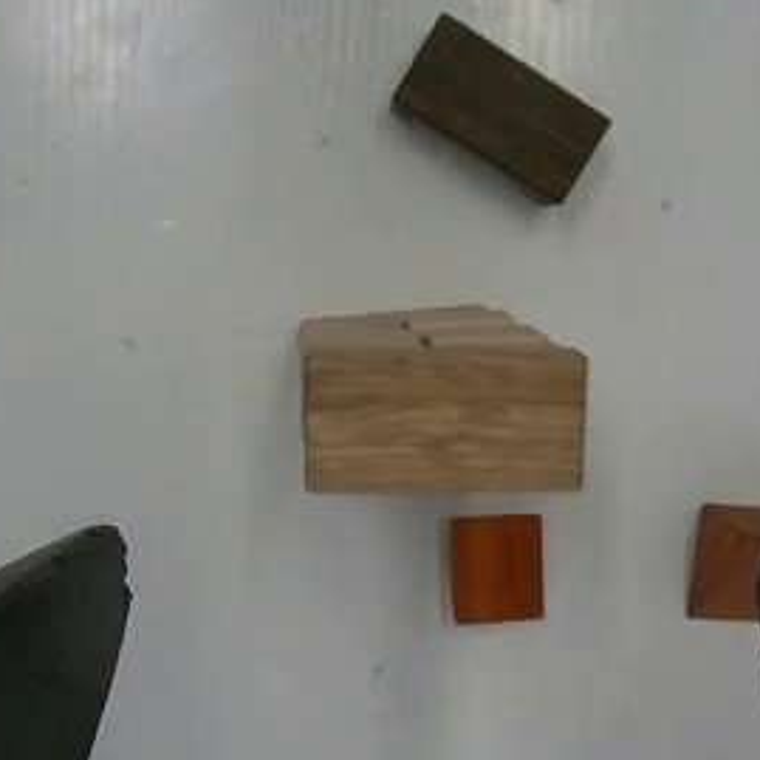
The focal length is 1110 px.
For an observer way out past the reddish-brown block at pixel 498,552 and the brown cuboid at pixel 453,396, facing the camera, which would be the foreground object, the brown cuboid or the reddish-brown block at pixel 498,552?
The reddish-brown block
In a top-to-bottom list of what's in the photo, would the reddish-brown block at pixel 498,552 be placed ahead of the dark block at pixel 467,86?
No
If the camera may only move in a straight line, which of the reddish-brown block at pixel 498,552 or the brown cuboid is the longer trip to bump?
The reddish-brown block
